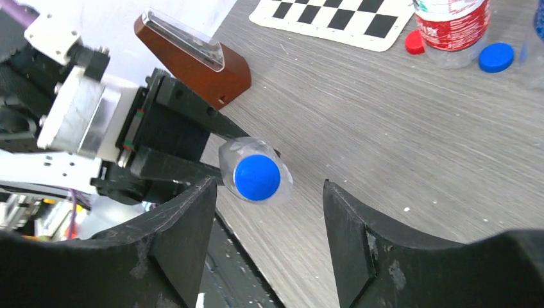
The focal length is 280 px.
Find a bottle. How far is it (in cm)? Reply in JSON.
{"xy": [452, 19], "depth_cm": 25.0}
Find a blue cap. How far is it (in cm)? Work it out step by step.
Location: (257, 176)
Opposite edges: (257, 154), (257, 201)
Size in pixels = 201 - 154 = 47 px
True size ~ 2.9 cm
Depth = focal length * true size / size in pixels = 280 * 2.9 / 47 = 17.3 cm
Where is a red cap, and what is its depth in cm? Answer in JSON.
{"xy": [414, 41], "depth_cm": 35.1}
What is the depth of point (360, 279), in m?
0.08
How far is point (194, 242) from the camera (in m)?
0.11
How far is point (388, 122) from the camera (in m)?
0.35
